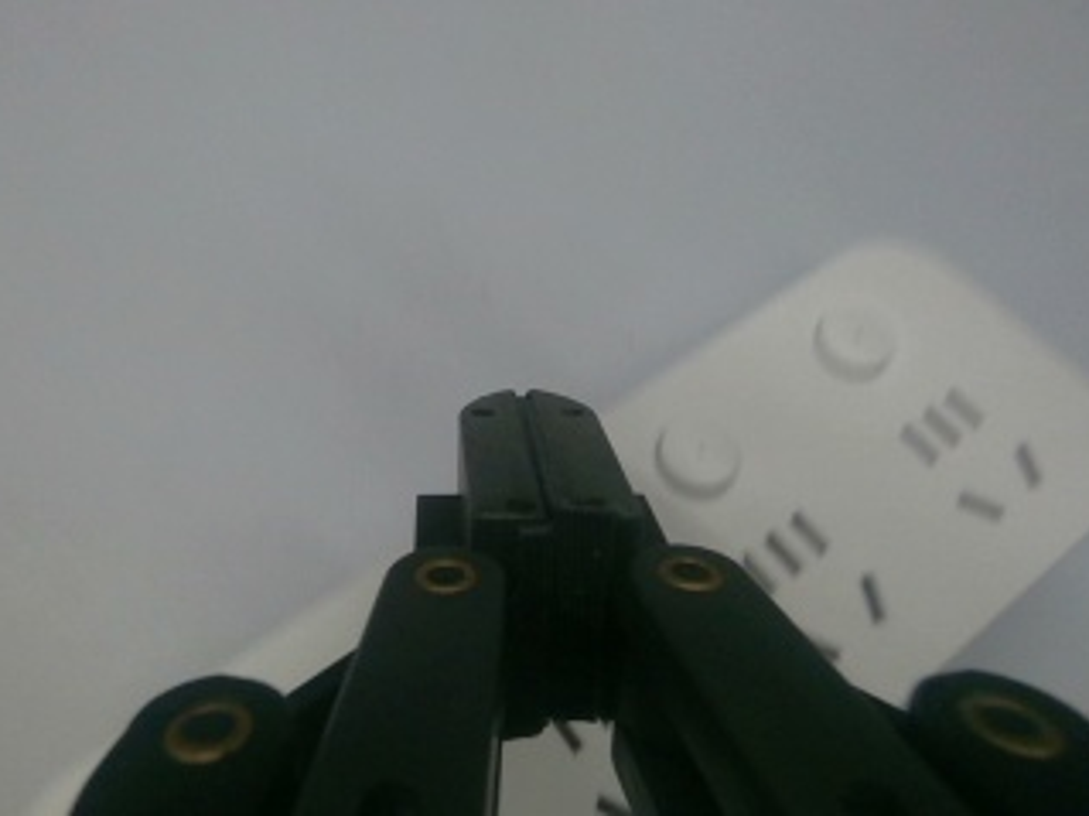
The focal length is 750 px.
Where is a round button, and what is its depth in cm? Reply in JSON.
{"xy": [855, 339], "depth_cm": 14.5}
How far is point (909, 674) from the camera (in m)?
0.12
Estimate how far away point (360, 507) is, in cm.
16.4
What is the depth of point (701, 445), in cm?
13.5
